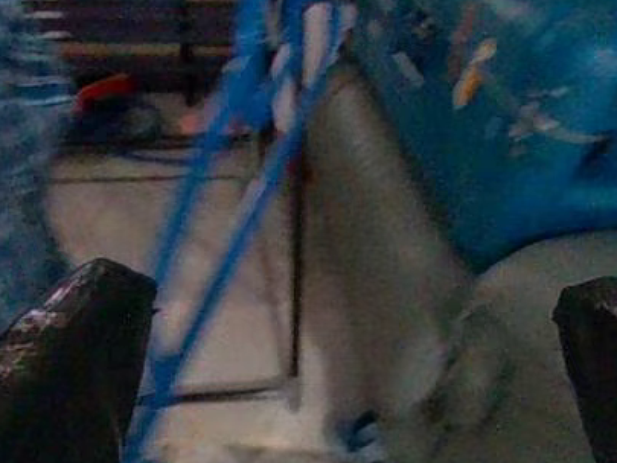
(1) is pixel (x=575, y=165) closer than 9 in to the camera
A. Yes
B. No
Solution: B
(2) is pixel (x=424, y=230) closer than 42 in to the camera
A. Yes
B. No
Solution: A
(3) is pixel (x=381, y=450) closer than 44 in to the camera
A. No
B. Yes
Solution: B
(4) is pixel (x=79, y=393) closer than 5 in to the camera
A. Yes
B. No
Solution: A
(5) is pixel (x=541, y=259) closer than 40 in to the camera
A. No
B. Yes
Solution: B
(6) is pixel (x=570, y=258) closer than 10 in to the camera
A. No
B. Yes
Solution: A
